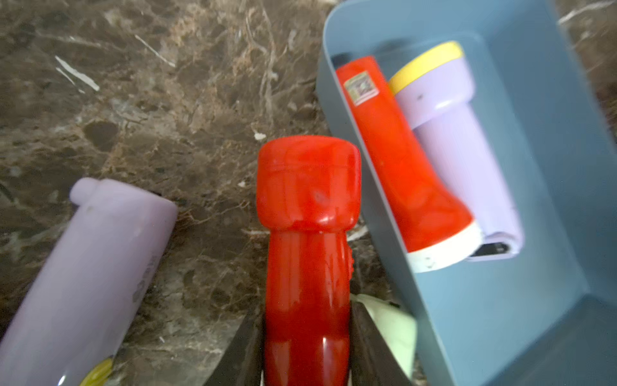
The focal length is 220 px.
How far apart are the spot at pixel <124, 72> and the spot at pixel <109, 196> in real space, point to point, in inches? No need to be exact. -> 3 inches
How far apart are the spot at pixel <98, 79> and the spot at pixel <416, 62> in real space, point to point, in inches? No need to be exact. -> 7 inches
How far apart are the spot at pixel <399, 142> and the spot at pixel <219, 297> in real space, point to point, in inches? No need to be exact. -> 5 inches
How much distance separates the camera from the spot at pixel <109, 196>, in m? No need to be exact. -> 0.09 meters
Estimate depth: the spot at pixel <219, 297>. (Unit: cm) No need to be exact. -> 12 centimeters
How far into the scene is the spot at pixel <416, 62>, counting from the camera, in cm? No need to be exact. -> 12 centimeters
